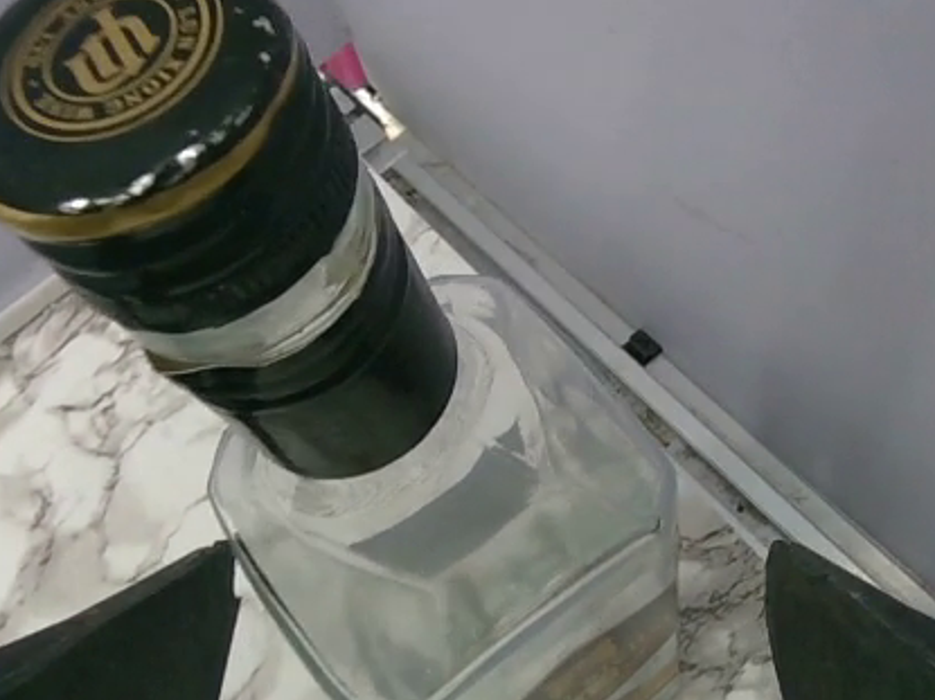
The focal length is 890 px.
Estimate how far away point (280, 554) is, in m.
0.13
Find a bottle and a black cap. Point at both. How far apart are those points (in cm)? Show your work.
Bottle: pixel (447, 509), depth ≈ 12.0 cm
Black cap: pixel (147, 122), depth ≈ 6.3 cm
Difference across the image ≈ 3.5 cm
Depth difference = 12.0 − 6.3 = 5.7 cm
Straight-line distance = √(difference across the image² + depth difference²) = √(3.5² + 5.7²) = 6.7 cm
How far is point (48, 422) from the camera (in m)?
0.40
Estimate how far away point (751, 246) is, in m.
0.28
